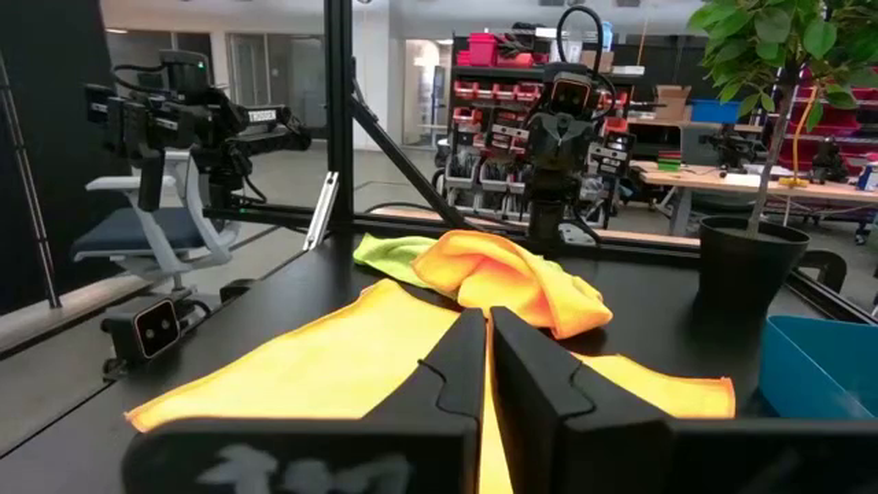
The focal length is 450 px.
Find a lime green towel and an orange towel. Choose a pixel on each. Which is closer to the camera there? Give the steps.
Lime green towel: at (388, 254), depth ≈ 64.8 cm
Orange towel: at (476, 266), depth ≈ 53.2 cm
Depths: 53.2 < 64.8
Answer: orange towel
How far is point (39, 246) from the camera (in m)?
2.10
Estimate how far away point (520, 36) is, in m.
2.38
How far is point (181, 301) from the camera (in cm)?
44.4
